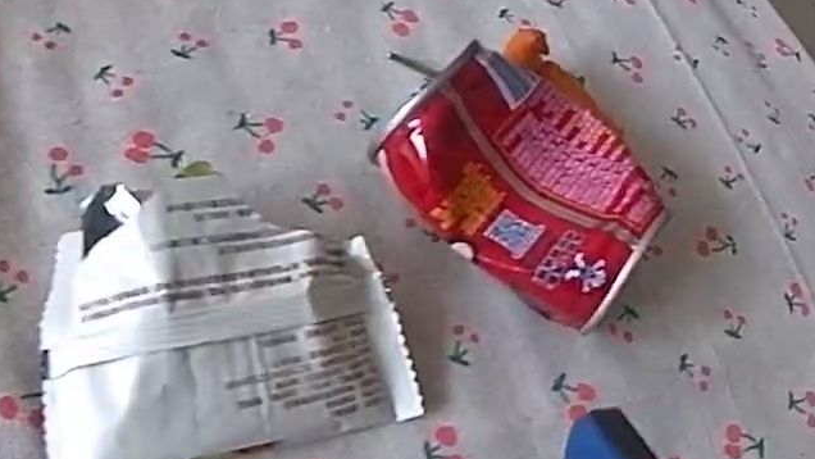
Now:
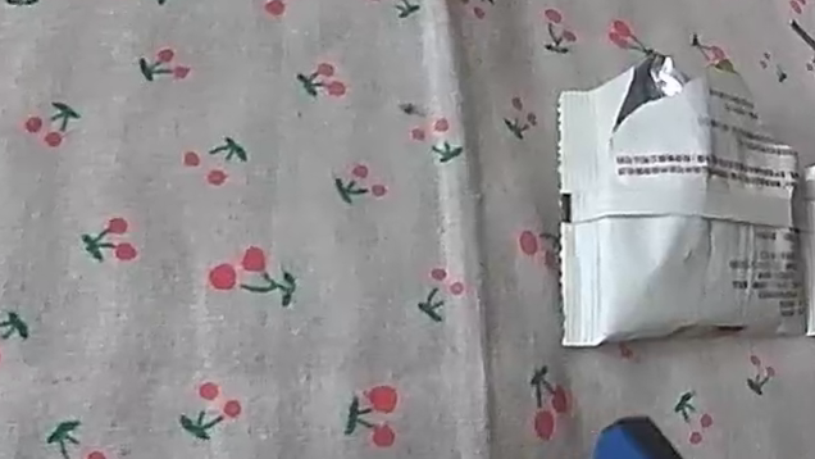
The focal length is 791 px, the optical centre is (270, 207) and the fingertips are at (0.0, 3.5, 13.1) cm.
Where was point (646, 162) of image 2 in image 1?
[106, 303]
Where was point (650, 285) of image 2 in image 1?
[121, 432]
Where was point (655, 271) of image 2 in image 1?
[123, 416]
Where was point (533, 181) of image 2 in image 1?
[14, 343]
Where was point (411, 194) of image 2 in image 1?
out of view
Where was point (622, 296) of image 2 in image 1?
[95, 448]
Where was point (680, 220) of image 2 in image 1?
[142, 359]
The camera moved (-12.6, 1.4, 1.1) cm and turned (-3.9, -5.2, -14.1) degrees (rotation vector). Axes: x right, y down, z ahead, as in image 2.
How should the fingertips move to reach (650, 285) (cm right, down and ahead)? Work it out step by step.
Same point in image 1: (121, 432)
Lens distortion: too large to triangulate
Depth by eye ≈ 18.2 cm
Right of the camera ≈ 9.6 cm
Down from the camera ≈ 2.0 cm
Offset = (right, down, depth) - fingertips = (9.6, 2.0, 18.2) - (0.0, 3.5, 13.1) = (9.6, -1.5, 5.1) cm
If I closed now, would that point be between the fingertips? no
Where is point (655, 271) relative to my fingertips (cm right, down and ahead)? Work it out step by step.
Same point in image 1: (123, 416)
Lens distortion: too large to triangulate
Depth by eye ≈ 18.2 cm
Right of the camera ≈ 9.7 cm
Down from the camera ≈ 1.6 cm
Offset = (right, down, depth) - fingertips = (9.7, 1.6, 18.2) - (0.0, 3.5, 13.1) = (9.7, -1.9, 5.1) cm
If I closed now, would that point be between the fingertips? no
